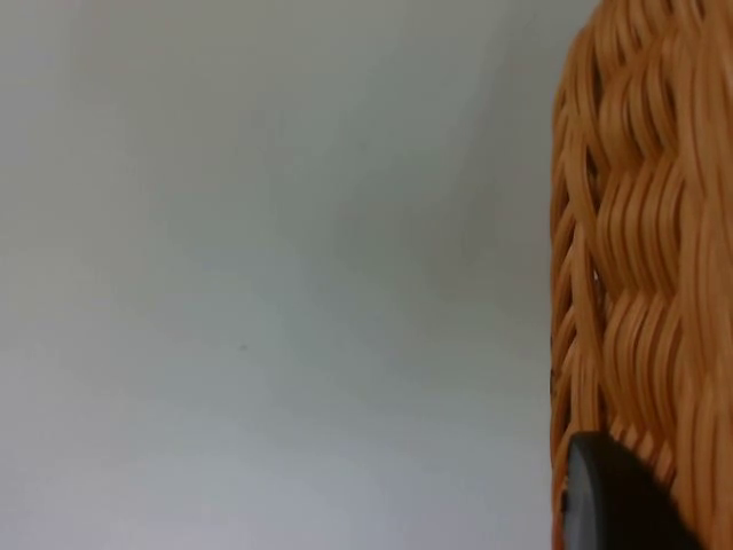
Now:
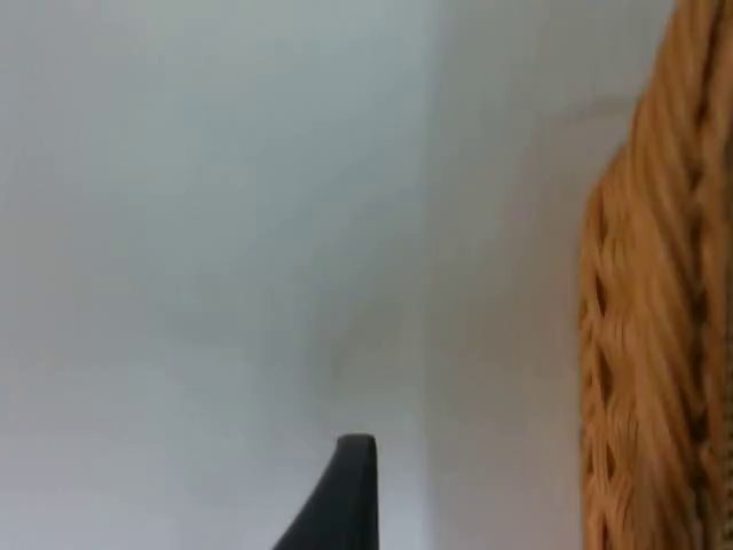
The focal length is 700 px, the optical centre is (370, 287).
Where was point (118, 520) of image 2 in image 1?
[390, 52]
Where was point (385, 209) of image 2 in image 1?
out of view
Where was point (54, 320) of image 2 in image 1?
out of view
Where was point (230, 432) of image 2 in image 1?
[454, 37]
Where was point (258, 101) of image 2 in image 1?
out of view
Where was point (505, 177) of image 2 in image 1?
out of view
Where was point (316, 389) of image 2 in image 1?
[500, 38]
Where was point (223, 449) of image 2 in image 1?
[448, 44]
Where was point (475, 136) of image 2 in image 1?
out of view
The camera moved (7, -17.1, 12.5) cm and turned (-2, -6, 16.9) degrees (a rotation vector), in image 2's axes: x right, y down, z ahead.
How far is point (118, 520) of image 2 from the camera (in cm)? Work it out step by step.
In image 1: (390, 52)
Lens distortion: small
With the camera's turn undone = (390, 52) rotated by (2, 6, -16.9) degrees = (389, 18)
Shift in y = 18 - 520 = -502 px
Pixels from centre = 18 - 287 = -269 px
Depth = (focal length · move down - pixels from centre · move ahead) / shift = (700 · (-17.1) - (-269) · 12.5) / (-502) = (-11970 - (-3362.5)) / (-502) = -8607.5 / (-502) = 17.1 cm
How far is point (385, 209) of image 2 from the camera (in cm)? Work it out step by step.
In image 1: out of view, so can't triangulate
Depth by eye ≈ 20.2 cm
